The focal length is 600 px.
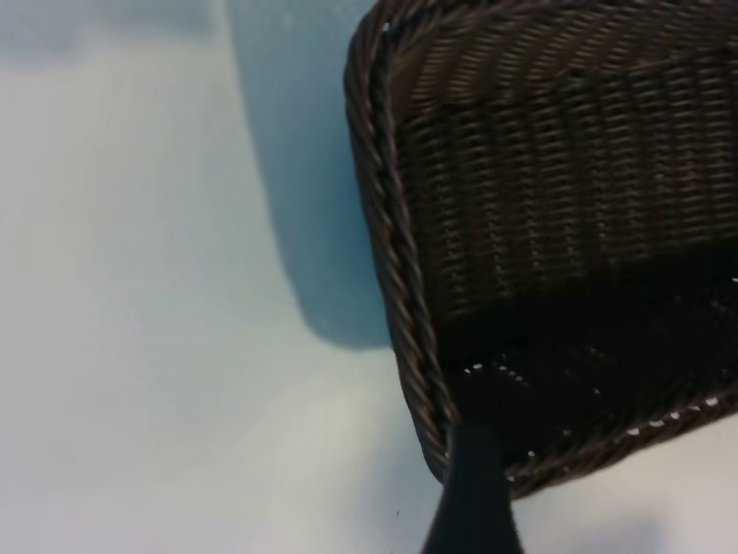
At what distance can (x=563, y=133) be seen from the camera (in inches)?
11.19

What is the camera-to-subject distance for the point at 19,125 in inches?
8.93

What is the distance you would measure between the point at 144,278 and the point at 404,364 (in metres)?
0.117

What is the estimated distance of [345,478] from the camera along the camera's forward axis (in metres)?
0.306

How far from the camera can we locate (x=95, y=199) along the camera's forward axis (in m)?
0.241

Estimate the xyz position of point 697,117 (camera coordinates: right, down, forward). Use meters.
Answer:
(0.161, -0.072, 0.301)

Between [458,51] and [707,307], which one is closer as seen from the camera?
[458,51]

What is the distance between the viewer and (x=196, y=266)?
0.259 metres

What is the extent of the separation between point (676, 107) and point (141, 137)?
25.1 cm

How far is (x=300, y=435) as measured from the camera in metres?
0.293

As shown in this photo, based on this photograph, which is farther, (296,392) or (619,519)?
(619,519)

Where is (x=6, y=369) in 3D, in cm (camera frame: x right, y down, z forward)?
(-15.1, 4.4, 24.6)

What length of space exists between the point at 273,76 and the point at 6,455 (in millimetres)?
195

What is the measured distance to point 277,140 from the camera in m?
0.257

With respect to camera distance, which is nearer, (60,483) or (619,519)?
(60,483)

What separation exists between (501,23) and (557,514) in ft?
0.912

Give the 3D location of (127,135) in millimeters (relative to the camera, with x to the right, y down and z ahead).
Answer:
(-99, -50, 239)

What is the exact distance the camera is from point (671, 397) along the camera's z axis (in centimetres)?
25.0

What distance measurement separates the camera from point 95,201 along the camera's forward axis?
0.791 feet

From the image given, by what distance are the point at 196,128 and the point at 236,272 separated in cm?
6.4

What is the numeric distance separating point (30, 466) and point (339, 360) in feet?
0.459
